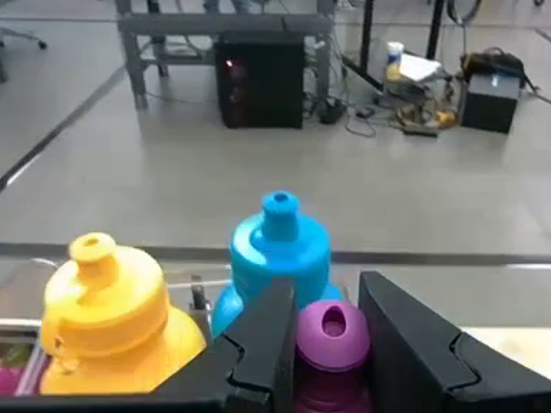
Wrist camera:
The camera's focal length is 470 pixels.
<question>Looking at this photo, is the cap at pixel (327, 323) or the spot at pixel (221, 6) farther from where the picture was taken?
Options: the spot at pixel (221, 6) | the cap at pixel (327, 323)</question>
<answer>the spot at pixel (221, 6)</answer>
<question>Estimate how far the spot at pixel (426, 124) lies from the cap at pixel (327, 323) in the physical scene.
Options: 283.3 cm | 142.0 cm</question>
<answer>283.3 cm</answer>
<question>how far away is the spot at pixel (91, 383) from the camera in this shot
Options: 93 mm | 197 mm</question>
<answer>197 mm</answer>
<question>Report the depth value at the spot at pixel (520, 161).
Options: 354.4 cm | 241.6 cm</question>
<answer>241.6 cm</answer>
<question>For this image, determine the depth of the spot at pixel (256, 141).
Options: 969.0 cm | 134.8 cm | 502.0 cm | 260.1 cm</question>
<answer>260.1 cm</answer>
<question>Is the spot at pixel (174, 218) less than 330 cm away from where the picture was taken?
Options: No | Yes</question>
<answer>Yes</answer>
